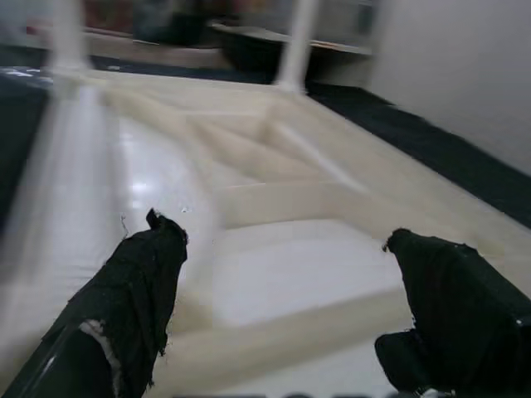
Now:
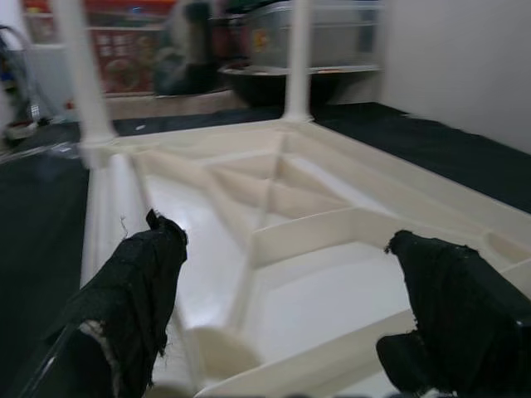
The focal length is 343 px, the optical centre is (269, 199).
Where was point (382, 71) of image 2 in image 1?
[375, 58]
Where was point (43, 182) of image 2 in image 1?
[1, 105]
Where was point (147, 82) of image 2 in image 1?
[124, 21]
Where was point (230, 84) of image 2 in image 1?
[217, 43]
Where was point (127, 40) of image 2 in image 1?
out of view
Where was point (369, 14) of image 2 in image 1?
out of view
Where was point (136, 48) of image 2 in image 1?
out of view
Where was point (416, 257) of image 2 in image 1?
on the gripper
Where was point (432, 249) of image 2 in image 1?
on the gripper
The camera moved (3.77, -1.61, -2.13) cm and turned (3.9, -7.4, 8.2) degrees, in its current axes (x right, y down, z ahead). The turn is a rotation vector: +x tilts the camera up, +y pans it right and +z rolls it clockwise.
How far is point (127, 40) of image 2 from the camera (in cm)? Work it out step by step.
In image 1: out of view, so can't triangulate
Depth: about 95.7 cm
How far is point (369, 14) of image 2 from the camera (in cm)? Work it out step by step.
In image 1: out of view, so can't triangulate
Depth: about 78.9 cm
